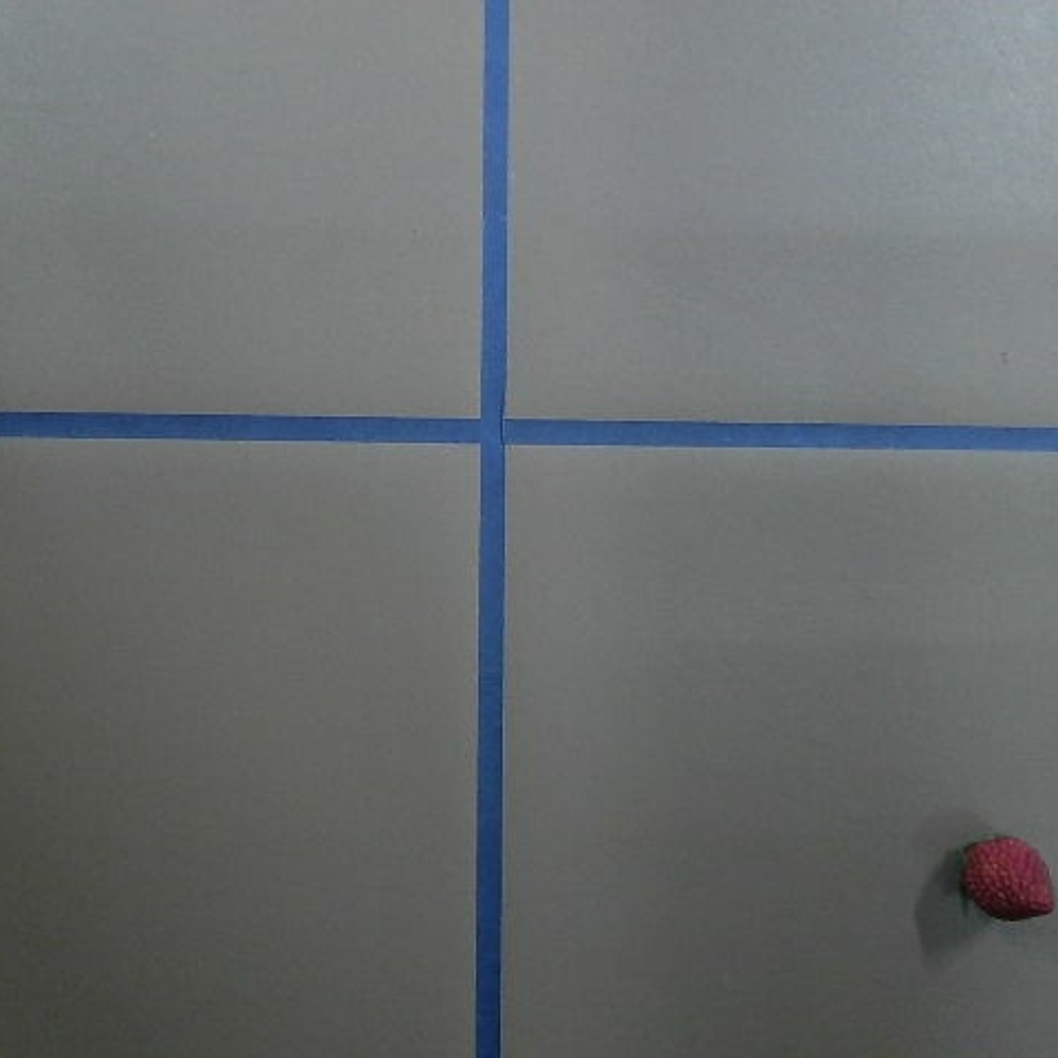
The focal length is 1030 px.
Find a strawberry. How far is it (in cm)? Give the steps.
Position in the image: (1008, 878)
Endpoints: (1007, 836), (1007, 920)
Span in pixels = 920 − 836 = 84 px
Real span ≈ 3.0 cm
Distance from the camera = focal length × real span ÷ span in pixels = 1030 × 3.0 ÷ 84 = 36.8 cm
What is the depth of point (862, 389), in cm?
40.8
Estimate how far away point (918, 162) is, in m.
0.41
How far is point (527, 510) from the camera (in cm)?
40.2
